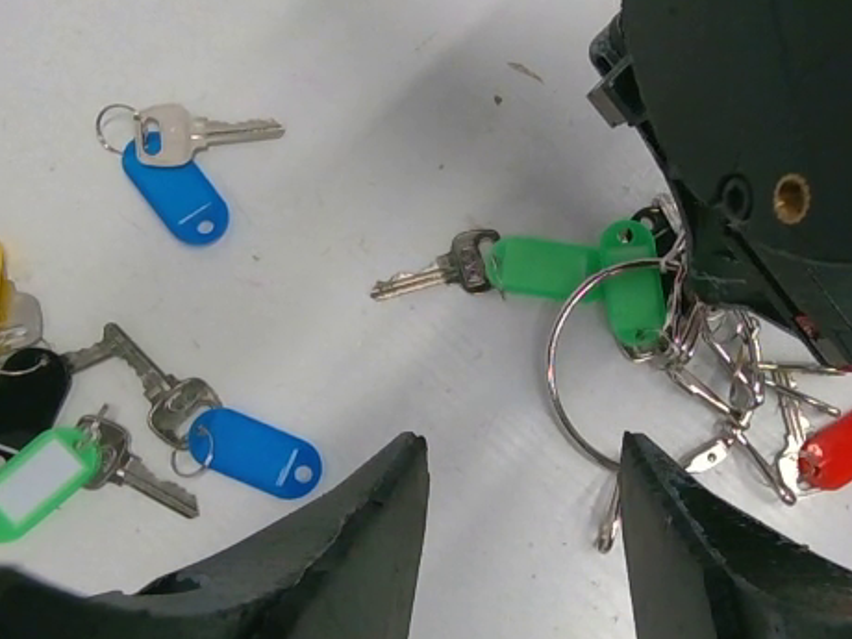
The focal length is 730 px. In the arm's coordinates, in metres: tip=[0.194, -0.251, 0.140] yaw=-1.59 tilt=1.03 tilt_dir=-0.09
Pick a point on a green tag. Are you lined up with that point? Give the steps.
Green tag: at (58, 462)
Where the gripper would land, going straight down: (489, 453)
Gap right in the image ≈ -0.150 m
Gap up in the image ≈ -0.006 m
Image right, in the arm's axes = (cos(yaw), sin(yaw)) = (cos(-1.59), sin(-1.59)) = (-0.019, -1.000)
Image up, in the arm's axes = (-sin(yaw), cos(yaw)) = (1.000, -0.019)
Move = gap right × image right + gap up × image up = -0.150 × (-0.019, -1.000) + (-0.006) × (1.000, -0.019) = (-0.003, 0.150) m
Goal = tip + move = (0.194, -0.251) + (-0.003, 0.150) = (0.191, -0.101) m
Distance to move = √((-0.003)² + 0.150²) = 0.150 m
Lined up (within 0.02 m)? 0.150 ≥ 0.02, so no
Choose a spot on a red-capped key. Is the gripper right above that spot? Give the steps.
Red-capped key: at (845, 451)
Where the gripper would land, going straight down: (489, 453)
Gap right in the image ≈ 0.138 m
Gap up in the image ≈ 0.003 m
Image right, in the arm's axes = (cos(yaw), sin(yaw)) = (cos(-1.59), sin(-1.59)) = (-0.019, -1.000)
Image up, in the arm's axes = (-sin(yaw), cos(yaw)) = (1.000, -0.019)
Move = gap right × image right + gap up × image up = 0.138 × (-0.019, -1.000) + 0.003 × (1.000, -0.019) = (0.000, -0.138) m
Goal = tip + move = (0.194, -0.251) + (0.000, -0.138) = (0.194, -0.389) m
Distance to move = √(0.000² + (-0.138)²) = 0.138 m
Lined up (within 0.02 m)? 0.138 ≥ 0.02, so no
